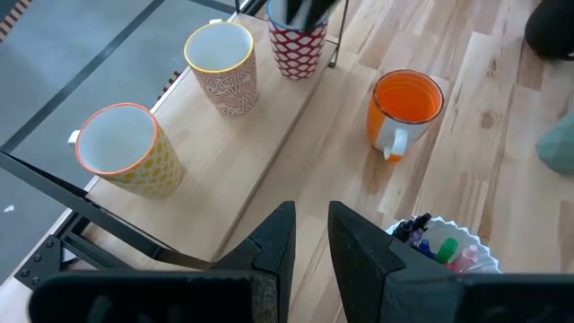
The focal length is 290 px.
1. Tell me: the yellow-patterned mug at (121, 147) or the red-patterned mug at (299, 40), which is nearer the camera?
It looks like the yellow-patterned mug is nearer.
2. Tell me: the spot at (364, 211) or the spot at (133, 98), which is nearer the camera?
It looks like the spot at (364, 211) is nearer.
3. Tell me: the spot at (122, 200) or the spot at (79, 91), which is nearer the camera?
It looks like the spot at (122, 200) is nearer.
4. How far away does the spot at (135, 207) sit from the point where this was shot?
About 37.5 centimetres.
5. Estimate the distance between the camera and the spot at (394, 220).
Approximately 40.2 centimetres.
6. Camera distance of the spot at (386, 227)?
I'd say 39.8 centimetres.
